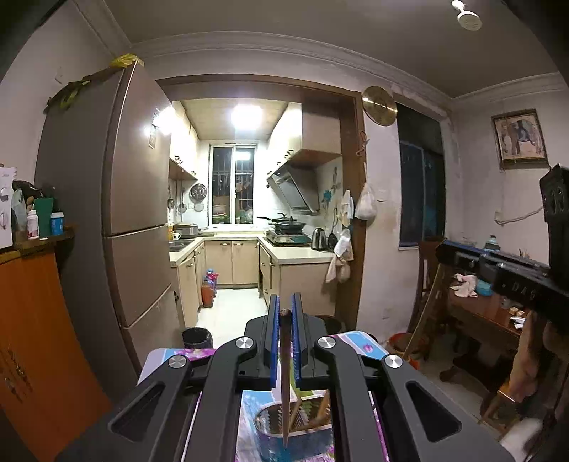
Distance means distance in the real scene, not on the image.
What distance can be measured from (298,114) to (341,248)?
118.4 centimetres

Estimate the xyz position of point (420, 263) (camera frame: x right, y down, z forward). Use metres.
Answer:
(1.233, 0.191, 1.704)

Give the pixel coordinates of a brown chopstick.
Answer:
[285, 377]

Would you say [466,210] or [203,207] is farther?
[203,207]

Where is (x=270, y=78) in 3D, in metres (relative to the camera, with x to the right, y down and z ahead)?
(-0.090, -1.138, 1.212)

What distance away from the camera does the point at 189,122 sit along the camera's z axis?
2.275m

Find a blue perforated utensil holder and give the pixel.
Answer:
(295,439)

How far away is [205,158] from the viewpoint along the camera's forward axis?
125.90 inches

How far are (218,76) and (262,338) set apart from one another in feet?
5.367

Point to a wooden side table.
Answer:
[487,313]

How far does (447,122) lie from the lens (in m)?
1.664

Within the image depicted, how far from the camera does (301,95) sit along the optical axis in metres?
1.413

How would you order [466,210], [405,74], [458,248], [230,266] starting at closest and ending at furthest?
[458,248] → [405,74] → [466,210] → [230,266]

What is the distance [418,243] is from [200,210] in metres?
3.015

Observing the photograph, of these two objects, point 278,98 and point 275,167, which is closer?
point 278,98

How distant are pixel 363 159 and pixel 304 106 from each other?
67.8 centimetres

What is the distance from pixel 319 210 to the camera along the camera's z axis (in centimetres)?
231.3

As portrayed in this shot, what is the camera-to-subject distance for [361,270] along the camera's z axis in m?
1.556

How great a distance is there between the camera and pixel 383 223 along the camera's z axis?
1545mm

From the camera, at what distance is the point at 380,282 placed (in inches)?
63.66
